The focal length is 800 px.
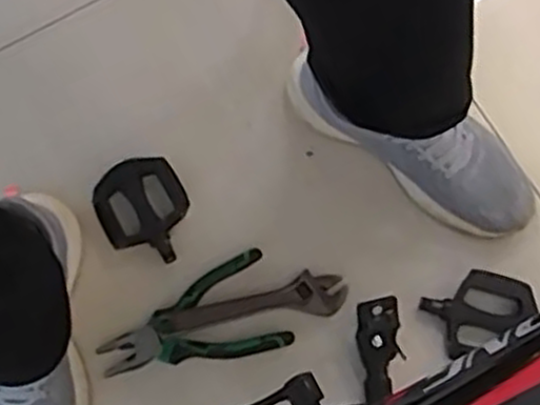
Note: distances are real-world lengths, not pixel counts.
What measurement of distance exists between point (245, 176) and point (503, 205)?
265mm

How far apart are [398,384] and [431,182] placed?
199 mm

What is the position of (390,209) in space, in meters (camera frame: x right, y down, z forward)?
(0.126, 0.008, 0.837)

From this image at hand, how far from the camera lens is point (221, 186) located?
2.773ft

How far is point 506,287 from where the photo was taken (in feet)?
2.60

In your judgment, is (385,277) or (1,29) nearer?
(385,277)

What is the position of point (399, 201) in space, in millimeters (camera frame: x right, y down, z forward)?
(136, -1, 840)

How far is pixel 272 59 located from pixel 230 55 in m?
0.05

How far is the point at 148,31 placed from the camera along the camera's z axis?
890 mm

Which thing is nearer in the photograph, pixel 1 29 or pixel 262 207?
pixel 262 207

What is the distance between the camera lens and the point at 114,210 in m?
0.84

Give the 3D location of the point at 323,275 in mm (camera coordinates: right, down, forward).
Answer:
(54, 74, 812)

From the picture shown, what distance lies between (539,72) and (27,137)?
0.56 meters

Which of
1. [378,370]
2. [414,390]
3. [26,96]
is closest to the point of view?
[414,390]

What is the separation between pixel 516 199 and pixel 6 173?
528 millimetres

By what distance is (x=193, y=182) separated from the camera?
33.33 inches

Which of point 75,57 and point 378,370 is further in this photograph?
point 75,57

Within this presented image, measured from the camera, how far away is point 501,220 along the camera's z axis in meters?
0.79

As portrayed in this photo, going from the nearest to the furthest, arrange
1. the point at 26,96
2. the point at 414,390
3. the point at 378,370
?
the point at 414,390
the point at 378,370
the point at 26,96

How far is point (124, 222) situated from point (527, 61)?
18.77 inches

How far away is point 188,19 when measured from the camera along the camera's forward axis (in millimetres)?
892

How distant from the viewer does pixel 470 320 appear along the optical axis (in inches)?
30.92

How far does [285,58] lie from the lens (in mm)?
870
